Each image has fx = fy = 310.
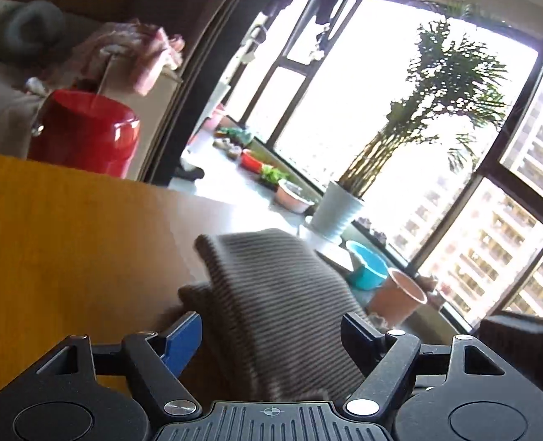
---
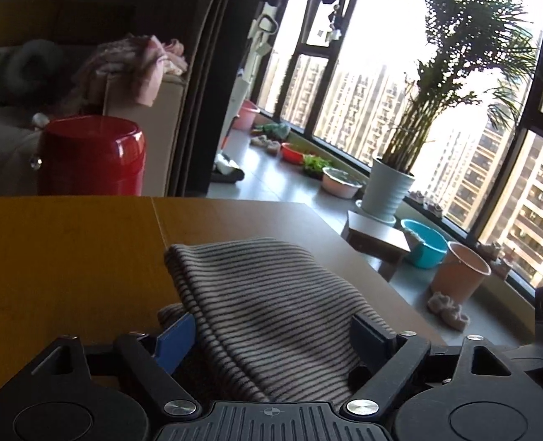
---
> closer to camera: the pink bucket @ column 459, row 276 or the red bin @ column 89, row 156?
Closer: the red bin
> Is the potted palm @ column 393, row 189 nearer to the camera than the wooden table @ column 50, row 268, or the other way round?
The wooden table is closer.
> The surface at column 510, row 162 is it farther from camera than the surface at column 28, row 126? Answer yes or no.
yes
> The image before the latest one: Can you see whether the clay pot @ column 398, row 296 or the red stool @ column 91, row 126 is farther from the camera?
The clay pot is further away.
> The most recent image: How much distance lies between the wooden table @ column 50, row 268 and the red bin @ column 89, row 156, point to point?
The distance is about 1 foot.
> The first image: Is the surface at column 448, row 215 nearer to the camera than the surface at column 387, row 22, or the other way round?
The surface at column 448, row 215 is the nearer one.
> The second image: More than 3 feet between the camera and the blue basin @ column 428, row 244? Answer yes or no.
yes
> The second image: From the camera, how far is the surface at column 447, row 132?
That's 6 feet.
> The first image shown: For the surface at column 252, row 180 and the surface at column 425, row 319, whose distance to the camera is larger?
The surface at column 252, row 180, by depth.
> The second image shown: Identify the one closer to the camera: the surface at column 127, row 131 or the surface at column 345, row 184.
the surface at column 127, row 131
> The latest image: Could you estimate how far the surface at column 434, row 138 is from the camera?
Approximately 7 feet.
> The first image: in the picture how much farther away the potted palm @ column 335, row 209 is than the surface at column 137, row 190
6 feet behind.
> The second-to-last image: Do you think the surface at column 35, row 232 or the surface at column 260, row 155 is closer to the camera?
The surface at column 35, row 232 sits closer.
